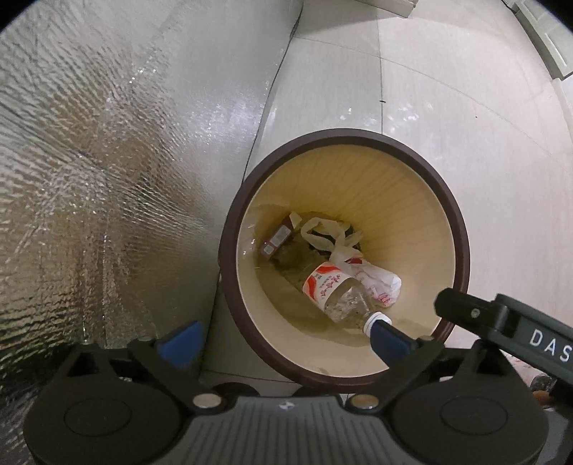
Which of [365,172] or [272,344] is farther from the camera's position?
[365,172]

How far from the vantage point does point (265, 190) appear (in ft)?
0.769

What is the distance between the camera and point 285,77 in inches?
19.17

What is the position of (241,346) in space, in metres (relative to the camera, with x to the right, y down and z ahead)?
(-0.082, 0.155, 0.467)

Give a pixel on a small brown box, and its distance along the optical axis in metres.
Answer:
(275, 239), 0.415 metres

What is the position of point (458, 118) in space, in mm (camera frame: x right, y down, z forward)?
(461, -383, 529)

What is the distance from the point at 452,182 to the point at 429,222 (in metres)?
0.363

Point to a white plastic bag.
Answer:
[376,279]

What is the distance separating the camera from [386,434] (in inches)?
1.88

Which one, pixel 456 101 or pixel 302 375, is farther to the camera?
pixel 456 101

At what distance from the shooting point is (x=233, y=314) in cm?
21.5

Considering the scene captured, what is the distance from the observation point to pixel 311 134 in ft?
0.714

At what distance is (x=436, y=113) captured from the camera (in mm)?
522

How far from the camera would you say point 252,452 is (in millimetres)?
44

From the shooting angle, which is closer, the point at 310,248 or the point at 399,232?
the point at 399,232

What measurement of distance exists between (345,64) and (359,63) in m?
0.041

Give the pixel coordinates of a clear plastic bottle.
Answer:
(332, 286)

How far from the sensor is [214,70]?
0.573 ft

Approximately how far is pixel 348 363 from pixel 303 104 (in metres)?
0.491

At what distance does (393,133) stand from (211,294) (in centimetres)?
50.0
